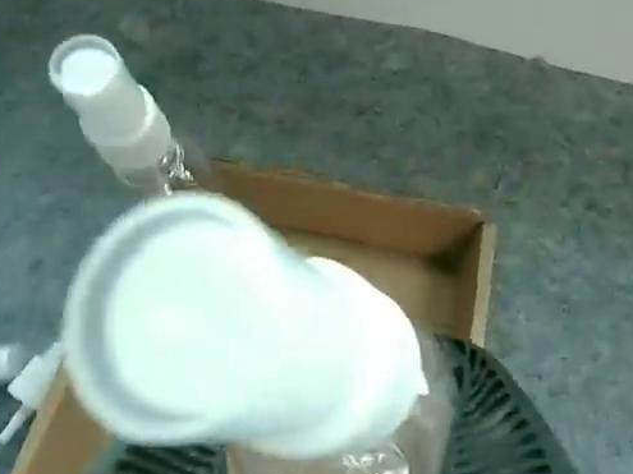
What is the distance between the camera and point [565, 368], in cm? approximately 25.5 centimetres
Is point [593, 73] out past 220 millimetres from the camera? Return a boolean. true
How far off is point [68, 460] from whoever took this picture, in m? approximately 0.229 metres
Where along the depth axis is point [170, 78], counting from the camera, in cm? approximately 34.4 centimetres
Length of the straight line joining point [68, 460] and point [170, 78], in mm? approximately 212 millimetres
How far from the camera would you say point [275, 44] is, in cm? approximately 35.6 centimetres
